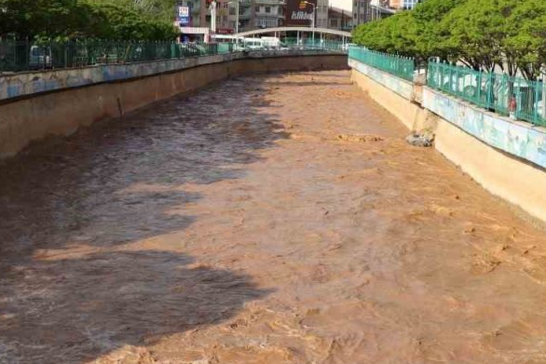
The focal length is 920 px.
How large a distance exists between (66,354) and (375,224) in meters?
9.26

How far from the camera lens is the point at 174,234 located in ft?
60.1

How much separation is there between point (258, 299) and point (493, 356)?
3.71m

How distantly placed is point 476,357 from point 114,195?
13.0m

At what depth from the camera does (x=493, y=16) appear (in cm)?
2900

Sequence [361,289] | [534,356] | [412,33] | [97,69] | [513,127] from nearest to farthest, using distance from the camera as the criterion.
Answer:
[534,356] → [361,289] → [513,127] → [97,69] → [412,33]

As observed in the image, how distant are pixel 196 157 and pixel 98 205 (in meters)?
8.46

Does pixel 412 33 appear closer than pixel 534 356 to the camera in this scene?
No

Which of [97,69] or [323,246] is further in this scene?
[97,69]

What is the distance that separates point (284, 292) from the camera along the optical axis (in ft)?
47.1

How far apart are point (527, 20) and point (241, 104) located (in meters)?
29.2

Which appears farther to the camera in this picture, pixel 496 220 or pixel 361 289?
pixel 496 220

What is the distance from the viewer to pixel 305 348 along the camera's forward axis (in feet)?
39.0

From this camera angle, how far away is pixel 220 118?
43.7m

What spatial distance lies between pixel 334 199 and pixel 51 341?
11.2m

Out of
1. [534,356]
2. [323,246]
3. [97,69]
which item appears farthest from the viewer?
[97,69]

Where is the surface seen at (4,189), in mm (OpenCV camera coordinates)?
(-6919, 189, 23423)

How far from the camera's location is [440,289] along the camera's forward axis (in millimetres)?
14775

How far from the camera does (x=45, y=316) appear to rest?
42.4ft

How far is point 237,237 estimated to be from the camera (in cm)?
1806

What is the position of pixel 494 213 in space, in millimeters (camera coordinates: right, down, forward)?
(4968, 700, 20826)

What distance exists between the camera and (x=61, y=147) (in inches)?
1259

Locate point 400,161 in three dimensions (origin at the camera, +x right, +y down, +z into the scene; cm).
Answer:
(397, -65, 2881)
